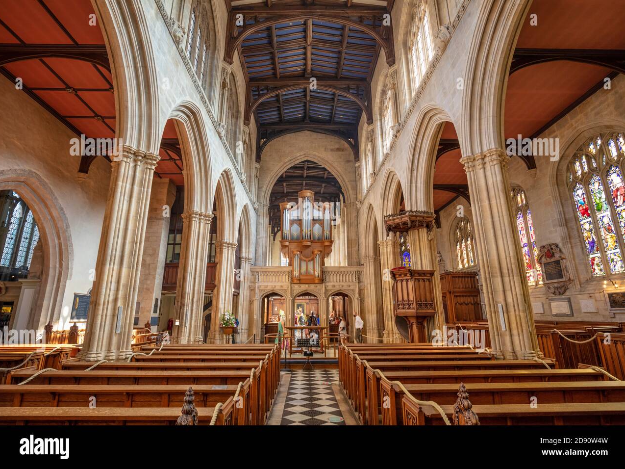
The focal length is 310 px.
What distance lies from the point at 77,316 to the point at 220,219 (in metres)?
5.81

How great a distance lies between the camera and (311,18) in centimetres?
1158

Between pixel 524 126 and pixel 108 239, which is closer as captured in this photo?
pixel 108 239

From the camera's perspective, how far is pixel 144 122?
6.10 m

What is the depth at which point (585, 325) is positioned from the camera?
789cm

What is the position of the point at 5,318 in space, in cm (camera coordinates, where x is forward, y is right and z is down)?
(1234, -1214, 330)

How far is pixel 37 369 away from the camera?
4359 millimetres

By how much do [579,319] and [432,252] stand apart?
4.60 meters

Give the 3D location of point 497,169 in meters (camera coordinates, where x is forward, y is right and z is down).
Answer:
(5.74, 3.42, -1.20)

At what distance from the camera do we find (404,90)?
34.2 feet

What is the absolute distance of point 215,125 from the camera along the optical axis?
10.2 meters

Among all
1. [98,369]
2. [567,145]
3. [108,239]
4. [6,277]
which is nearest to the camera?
[98,369]

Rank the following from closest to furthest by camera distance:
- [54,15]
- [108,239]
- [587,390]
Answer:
[587,390], [108,239], [54,15]

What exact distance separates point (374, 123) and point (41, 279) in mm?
14287

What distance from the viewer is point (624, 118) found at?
781 centimetres

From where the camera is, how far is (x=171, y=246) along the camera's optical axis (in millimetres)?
15480

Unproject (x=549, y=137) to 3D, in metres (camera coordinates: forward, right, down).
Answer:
(10.17, 7.77, -3.18)

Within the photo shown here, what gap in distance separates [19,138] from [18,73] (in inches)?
65.1

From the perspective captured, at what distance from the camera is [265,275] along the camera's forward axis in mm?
16697

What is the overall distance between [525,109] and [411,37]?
4.29 meters

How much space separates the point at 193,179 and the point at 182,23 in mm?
3939

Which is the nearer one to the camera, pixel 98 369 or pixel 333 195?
pixel 98 369

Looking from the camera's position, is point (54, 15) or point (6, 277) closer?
point (54, 15)
